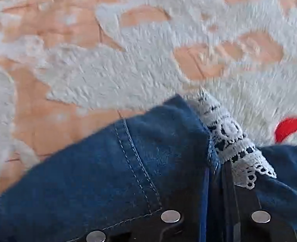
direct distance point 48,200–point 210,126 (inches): 4.0
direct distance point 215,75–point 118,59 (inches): 3.5
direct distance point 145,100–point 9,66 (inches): 6.7
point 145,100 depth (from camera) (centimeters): 18.8
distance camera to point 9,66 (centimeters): 23.3
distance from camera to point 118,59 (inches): 8.5
